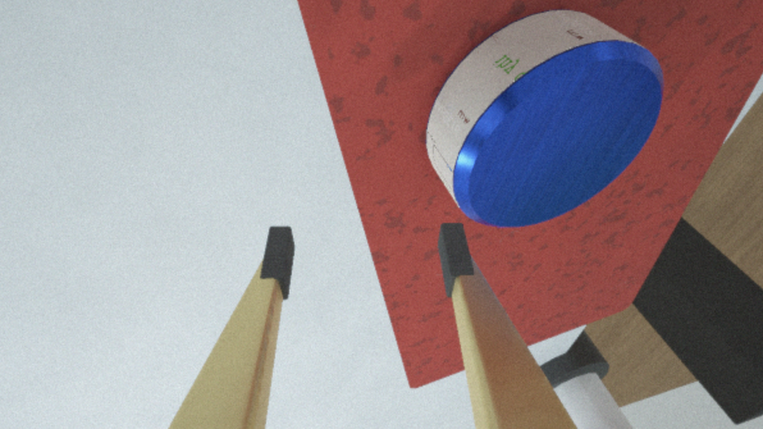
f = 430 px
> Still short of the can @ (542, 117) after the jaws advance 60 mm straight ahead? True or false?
False
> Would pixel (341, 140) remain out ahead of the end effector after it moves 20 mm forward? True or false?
True
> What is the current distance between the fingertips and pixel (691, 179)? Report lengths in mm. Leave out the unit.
243
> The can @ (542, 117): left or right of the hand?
right
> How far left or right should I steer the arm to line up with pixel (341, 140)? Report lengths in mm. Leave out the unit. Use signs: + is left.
+9
